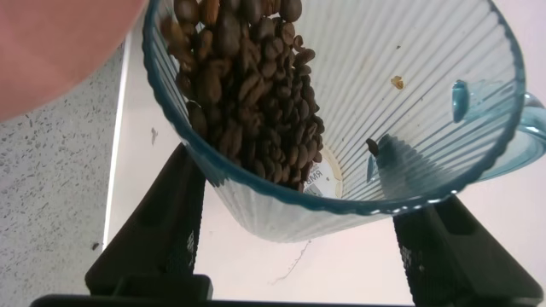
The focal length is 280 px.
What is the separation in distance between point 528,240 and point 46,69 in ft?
1.393

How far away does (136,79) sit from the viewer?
10.16 inches

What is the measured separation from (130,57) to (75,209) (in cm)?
16.5

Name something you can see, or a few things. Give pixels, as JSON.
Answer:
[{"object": "solid", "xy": [247, 94]}]

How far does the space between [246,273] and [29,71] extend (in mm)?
343

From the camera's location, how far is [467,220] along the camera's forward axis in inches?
3.16

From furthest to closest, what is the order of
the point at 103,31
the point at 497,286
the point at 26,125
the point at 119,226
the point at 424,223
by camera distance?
the point at 119,226
the point at 26,125
the point at 103,31
the point at 424,223
the point at 497,286

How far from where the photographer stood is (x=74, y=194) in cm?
26.9

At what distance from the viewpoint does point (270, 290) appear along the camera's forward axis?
0.383 metres

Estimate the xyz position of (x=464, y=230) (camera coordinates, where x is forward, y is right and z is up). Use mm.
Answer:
(78, 55, -21)

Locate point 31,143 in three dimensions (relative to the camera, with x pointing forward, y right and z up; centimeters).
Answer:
(19.2, -16.8, 0.9)

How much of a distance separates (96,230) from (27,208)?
15.1 centimetres

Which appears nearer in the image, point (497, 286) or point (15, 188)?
point (497, 286)

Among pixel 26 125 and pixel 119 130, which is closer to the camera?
pixel 26 125

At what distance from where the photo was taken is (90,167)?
277 mm

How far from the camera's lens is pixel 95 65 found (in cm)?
10.7

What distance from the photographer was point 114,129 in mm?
289

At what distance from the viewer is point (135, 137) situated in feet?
0.950
